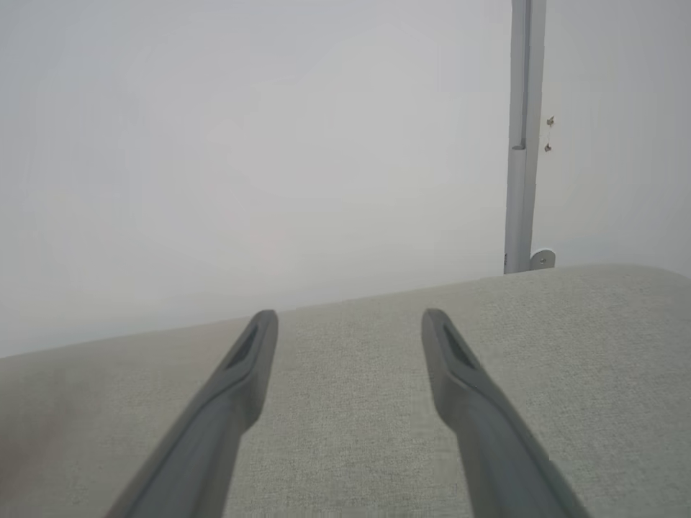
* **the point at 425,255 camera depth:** 591 mm
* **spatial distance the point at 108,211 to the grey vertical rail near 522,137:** 665 mm
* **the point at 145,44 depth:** 454 mm
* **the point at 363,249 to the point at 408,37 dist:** 304 mm
